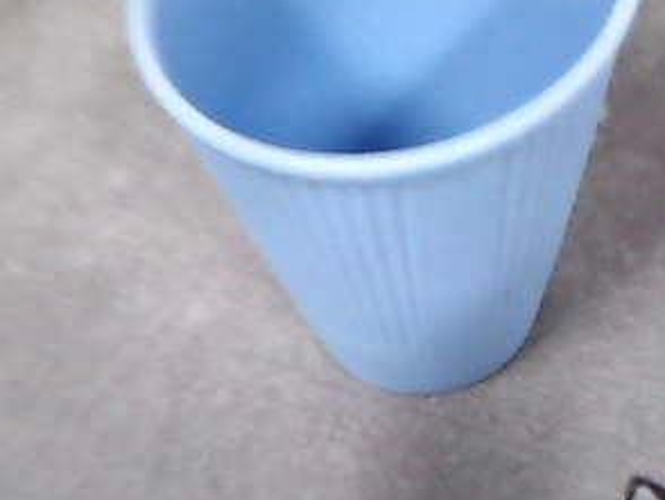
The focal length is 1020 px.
[INFO] depth to the point at x=596, y=234: 0.26 metres
[INFO] camera depth of the point at x=657, y=141: 0.27 metres
[INFO] the point at x=638, y=14 vs the point at x=365, y=401 farther: the point at x=638, y=14
[INFO] farther of the point at x=102, y=84 and the point at x=374, y=50: the point at x=102, y=84
